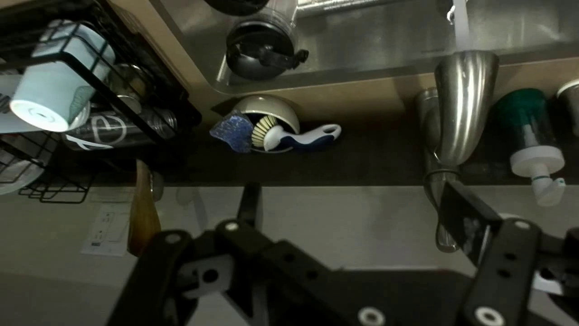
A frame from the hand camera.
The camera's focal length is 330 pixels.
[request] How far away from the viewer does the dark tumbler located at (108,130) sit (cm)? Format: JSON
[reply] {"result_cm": 59}
